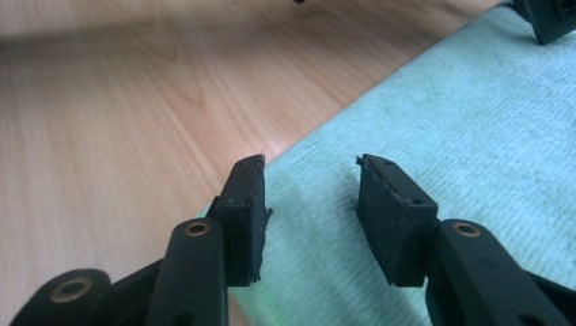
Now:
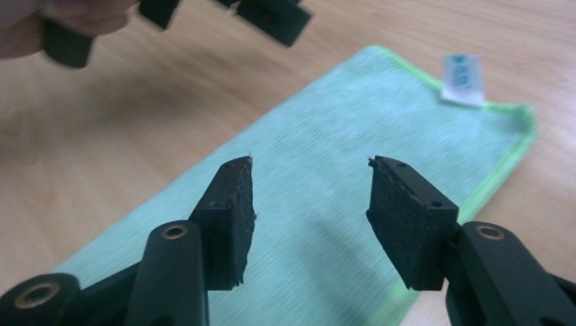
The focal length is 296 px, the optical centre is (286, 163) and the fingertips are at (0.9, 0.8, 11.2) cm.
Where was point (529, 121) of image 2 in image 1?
out of view
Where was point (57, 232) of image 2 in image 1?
[214, 144]
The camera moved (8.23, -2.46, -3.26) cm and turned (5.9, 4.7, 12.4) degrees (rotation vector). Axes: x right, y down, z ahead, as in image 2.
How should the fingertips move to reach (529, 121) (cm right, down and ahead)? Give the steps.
In image 1: out of view, so can't triangulate
Depth by eye ≈ 16.9 cm
Right of the camera = (x - centre x) × depth / focal length = (529 - 286) × 16.9 / 296 = 13.9 cm
Down from the camera = (y - centre y) × depth / focal length = (121 - 163) × 16.9 / 296 = -2.4 cm
Offset = (right, down, depth) - fingertips = (13.9, -2.4, 16.9) - (0.9, 0.8, 11.2) = (13.0, -3.2, 5.7) cm
Between the fingers? no
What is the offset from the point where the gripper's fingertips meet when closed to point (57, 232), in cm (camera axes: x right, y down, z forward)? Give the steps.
In image 1: (214, 144)
Lens distortion: small
With the camera's turn undone = (214, 144) rotated by (-5.9, -4.7, -12.4) degrees = (189, 193)
Disparity in x = 189 - 57 = 132 px
Pixels from centre = 189 - 286 = -97 px
Depth = (focal length × move right - pixels from centre × move ahead) / disparity = (296 × 8.23 - (-97) × (-3.26)) / 132 = (2436.08 - 316.22) / 132 = 2119.86 / 132 = 16.1 cm
Right of the camera ≈ -12.6 cm
Down from the camera ≈ 3.8 cm
Offset = (right, down, depth) - fingertips = (-12.6, 3.8, 16.1) - (0.9, 0.8, 11.2) = (-13.5, 3.0, 4.9) cm
Between the fingers? no
